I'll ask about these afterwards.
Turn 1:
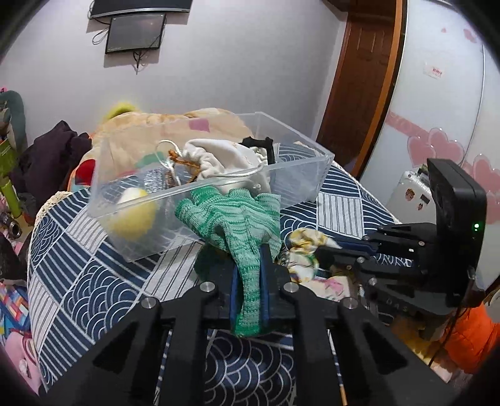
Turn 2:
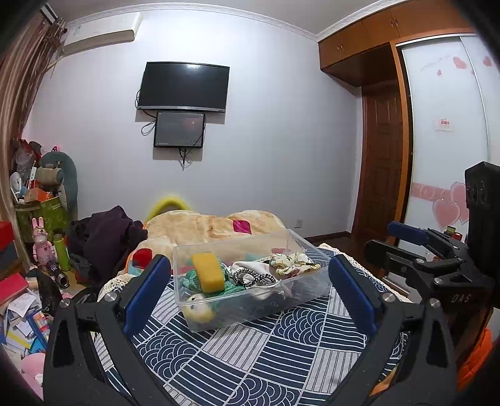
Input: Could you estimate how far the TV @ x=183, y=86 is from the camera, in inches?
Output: 50.4
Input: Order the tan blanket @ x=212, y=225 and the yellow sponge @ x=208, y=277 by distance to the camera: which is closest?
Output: yellow sponge
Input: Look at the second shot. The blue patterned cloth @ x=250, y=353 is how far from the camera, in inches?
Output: 7.9
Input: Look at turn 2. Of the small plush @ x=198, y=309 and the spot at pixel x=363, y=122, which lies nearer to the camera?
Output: small plush @ x=198, y=309
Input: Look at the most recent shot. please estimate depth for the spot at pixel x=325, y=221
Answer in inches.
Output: 87.7
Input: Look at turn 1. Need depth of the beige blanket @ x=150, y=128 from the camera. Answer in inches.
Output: 9.0
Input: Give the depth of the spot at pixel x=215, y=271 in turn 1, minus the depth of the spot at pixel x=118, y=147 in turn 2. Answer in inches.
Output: -45.8
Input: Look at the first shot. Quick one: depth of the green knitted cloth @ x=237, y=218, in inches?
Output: 4.7
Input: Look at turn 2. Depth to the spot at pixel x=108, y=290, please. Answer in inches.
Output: 11.8
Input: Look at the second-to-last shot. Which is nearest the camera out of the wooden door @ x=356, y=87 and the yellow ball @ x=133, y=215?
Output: yellow ball
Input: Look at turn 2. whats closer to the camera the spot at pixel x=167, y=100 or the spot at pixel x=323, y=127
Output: spot at pixel x=167, y=100
